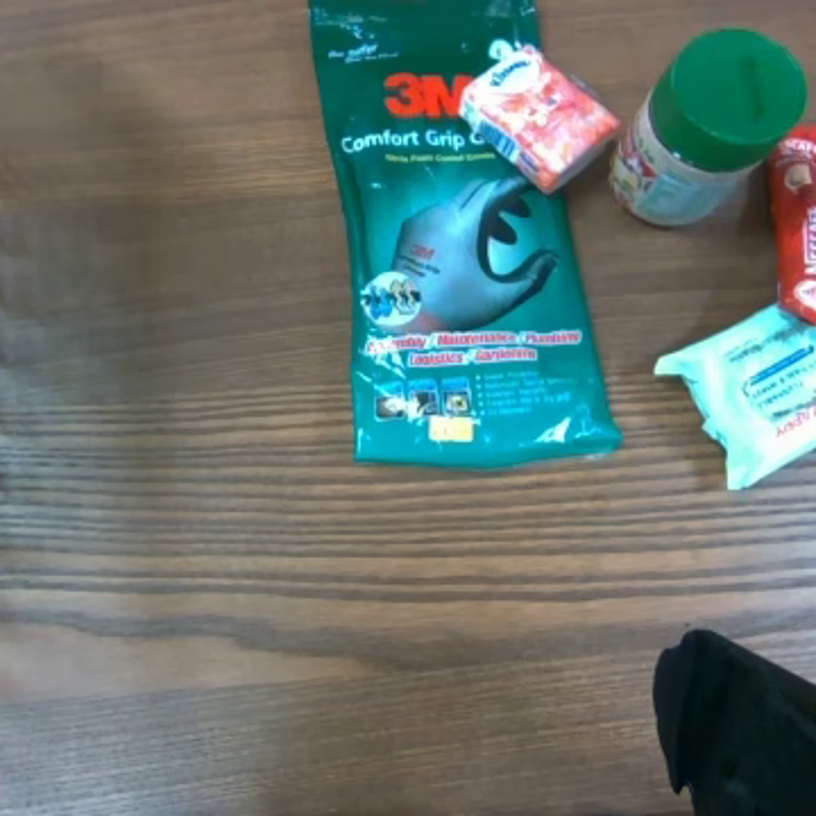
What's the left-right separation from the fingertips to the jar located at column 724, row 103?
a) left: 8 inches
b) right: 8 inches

b

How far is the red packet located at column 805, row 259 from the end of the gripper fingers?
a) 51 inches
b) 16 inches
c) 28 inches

b

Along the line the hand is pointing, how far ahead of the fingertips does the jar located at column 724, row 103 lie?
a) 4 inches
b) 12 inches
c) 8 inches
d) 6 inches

b

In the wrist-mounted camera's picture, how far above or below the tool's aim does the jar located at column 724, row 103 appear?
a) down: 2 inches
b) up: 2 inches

b

